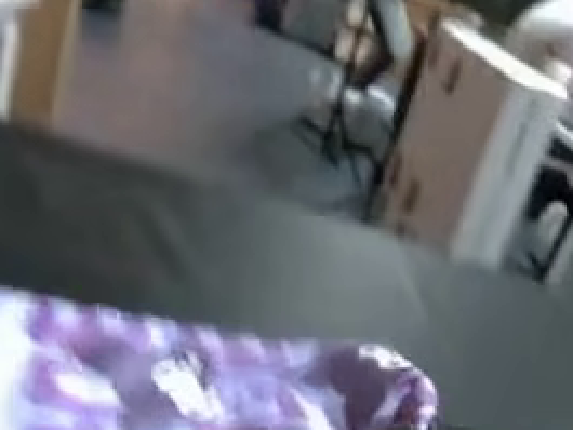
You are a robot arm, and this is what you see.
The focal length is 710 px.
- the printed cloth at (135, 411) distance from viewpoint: 0.30 m
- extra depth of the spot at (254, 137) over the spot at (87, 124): 0.53 m
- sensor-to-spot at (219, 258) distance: 0.48 m
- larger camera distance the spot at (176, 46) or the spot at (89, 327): the spot at (176, 46)
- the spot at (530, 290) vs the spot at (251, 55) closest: the spot at (530, 290)
